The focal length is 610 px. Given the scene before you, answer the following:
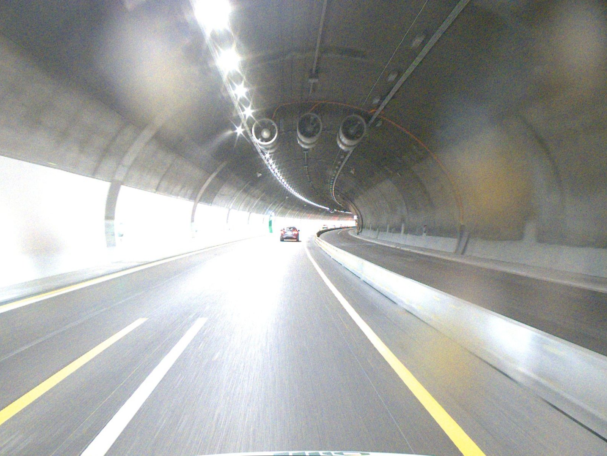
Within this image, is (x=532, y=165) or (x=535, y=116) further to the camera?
(x=532, y=165)

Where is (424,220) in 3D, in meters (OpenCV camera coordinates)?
(8.83, -0.54, 44.88)

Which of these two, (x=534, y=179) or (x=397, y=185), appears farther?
(x=397, y=185)

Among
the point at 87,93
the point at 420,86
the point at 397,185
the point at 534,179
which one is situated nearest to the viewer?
the point at 87,93

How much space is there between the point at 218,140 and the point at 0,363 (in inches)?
1192

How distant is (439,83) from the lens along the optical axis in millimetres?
24729

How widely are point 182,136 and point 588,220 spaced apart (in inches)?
708

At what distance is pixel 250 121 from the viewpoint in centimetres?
3614

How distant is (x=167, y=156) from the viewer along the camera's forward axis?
96.9ft

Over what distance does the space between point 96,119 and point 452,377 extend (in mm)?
15397

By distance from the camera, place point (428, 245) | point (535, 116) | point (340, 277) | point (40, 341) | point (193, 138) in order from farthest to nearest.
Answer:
1. point (428, 245)
2. point (193, 138)
3. point (535, 116)
4. point (340, 277)
5. point (40, 341)

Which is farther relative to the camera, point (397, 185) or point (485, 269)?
point (397, 185)

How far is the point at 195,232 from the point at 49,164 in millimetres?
27897

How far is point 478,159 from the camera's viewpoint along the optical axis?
2893cm

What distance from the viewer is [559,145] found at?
20.8 metres

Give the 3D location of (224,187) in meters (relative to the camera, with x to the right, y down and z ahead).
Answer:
(-6.88, -3.35, 52.98)

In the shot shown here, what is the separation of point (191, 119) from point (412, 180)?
821 inches

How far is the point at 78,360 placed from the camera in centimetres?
681

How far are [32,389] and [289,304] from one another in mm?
6817

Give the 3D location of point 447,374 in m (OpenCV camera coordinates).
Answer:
(1.50, 1.46, 6.46)

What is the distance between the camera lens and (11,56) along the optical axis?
1246 centimetres

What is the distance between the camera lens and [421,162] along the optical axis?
38301 millimetres

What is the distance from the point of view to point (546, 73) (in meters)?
18.4
